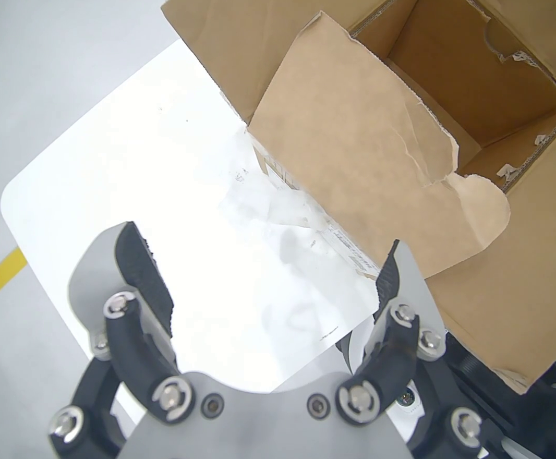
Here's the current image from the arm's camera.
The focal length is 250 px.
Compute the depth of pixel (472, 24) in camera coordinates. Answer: approx. 0.288 m
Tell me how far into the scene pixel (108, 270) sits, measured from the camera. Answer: approx. 0.086 m
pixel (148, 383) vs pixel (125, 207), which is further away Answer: pixel (125, 207)
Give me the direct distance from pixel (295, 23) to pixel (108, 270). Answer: approx. 0.280 m
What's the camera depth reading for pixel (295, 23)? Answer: approx. 0.240 m
